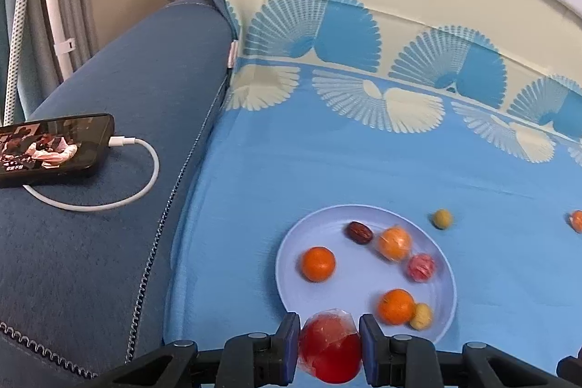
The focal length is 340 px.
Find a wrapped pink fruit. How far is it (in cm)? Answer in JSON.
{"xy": [422, 268], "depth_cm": 36.6}
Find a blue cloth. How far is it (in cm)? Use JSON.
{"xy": [500, 263], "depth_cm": 42.1}
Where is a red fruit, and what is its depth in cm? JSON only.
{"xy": [332, 352], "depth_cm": 13.2}
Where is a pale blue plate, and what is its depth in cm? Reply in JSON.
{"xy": [291, 253], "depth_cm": 36.2}
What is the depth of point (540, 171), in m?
0.580
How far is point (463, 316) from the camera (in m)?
0.360
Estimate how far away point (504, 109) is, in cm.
66.8
